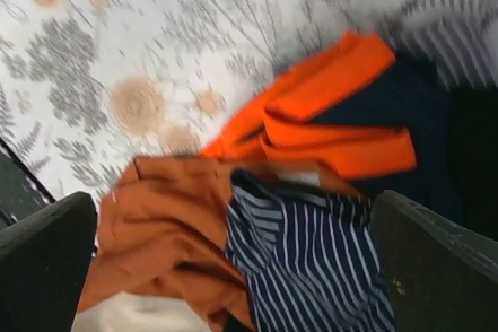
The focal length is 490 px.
| the striped cloth seen at (x=303, y=253) sideways correction | Right 3.7 centimetres |
| the striped cloth seen at (x=303, y=253) depth value | 26.1 centimetres |
